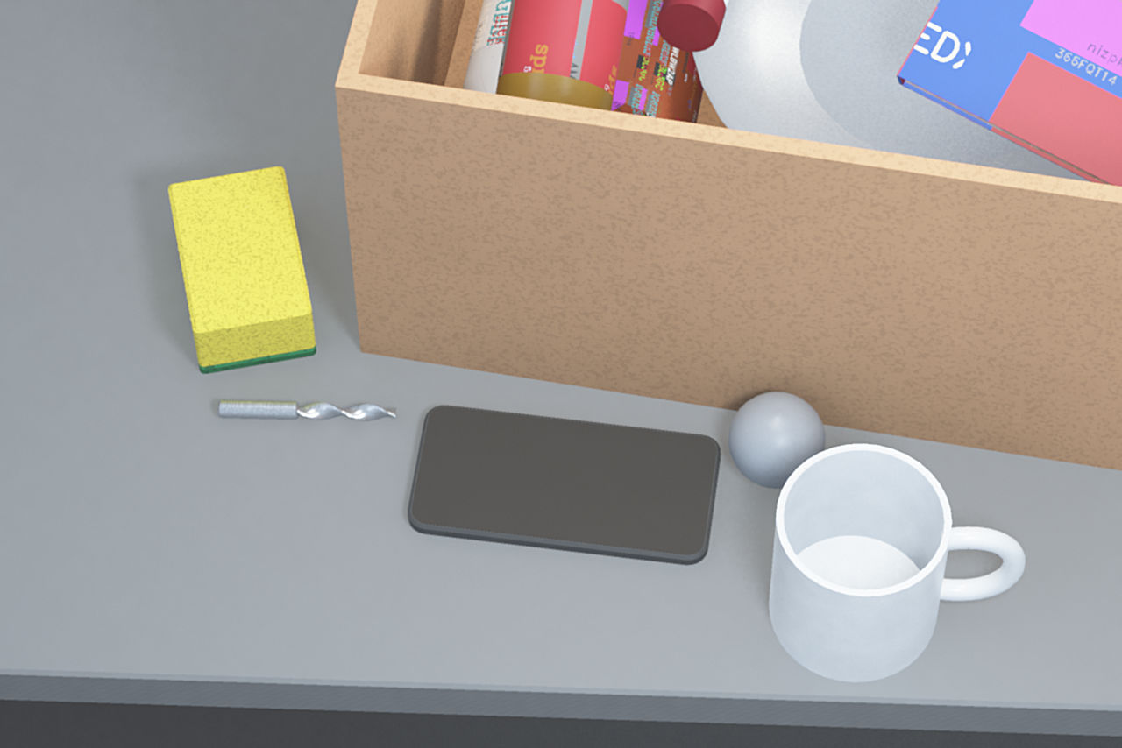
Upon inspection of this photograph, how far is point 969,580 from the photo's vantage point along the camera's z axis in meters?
1.756

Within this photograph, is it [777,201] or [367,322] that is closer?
[777,201]

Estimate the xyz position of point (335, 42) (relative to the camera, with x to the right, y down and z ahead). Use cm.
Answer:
(-11.7, -17.1, 195.4)

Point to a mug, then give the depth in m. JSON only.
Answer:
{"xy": [868, 546], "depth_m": 1.790}

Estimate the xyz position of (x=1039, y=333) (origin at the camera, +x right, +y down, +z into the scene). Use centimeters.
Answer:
(21.8, -1.9, 172.8)

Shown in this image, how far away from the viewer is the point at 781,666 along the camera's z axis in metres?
1.761

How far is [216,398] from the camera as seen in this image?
184.0 cm

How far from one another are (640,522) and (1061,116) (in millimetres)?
275

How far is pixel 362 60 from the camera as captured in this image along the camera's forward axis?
66.03 inches

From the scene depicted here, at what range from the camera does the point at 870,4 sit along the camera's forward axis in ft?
6.159

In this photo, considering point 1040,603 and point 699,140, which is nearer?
point 699,140

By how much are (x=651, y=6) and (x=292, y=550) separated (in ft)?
1.053

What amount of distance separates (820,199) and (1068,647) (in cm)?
25.7

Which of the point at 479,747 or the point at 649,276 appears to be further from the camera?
the point at 479,747

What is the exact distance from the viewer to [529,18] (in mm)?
1744

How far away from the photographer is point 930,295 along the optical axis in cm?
171.9

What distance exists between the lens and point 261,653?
176.6cm

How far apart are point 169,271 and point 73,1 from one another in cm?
17.9
